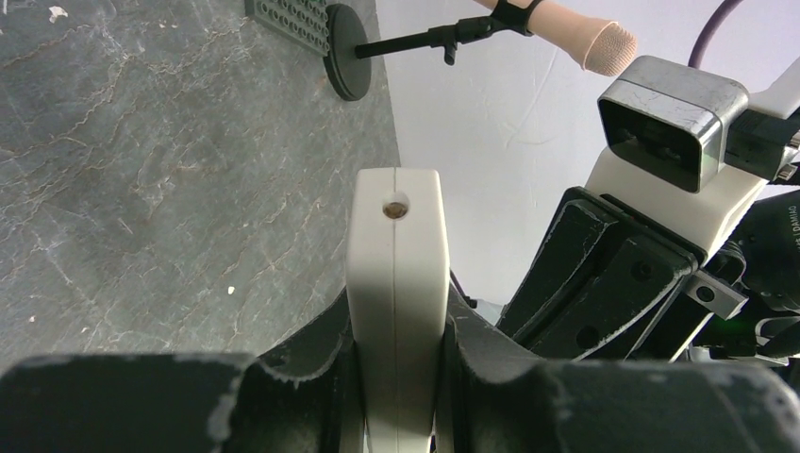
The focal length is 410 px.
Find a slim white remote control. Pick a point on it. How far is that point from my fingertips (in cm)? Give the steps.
Where the fingertips would meet: at (400, 280), depth: about 14.9 cm
Slim white remote control: at (396, 246), depth: about 7.9 cm
Ahead = object depth - fingertip depth = 7.9 - 14.9 = -7.0 cm
Right of the fingertips: about 0.0 cm
Down from the fingertips: about -1.6 cm
Distance = sqrt(ahead^2 + right^2 + down^2) = sqrt((-7.0)^2 + 0.0^2 + (-1.6)^2) = 7.2 cm
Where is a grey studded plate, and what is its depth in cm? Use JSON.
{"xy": [292, 22], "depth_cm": 39.3}
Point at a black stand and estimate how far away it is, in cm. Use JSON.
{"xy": [408, 43], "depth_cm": 48.8}
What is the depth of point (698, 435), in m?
0.031
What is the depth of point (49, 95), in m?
0.203
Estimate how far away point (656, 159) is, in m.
0.160
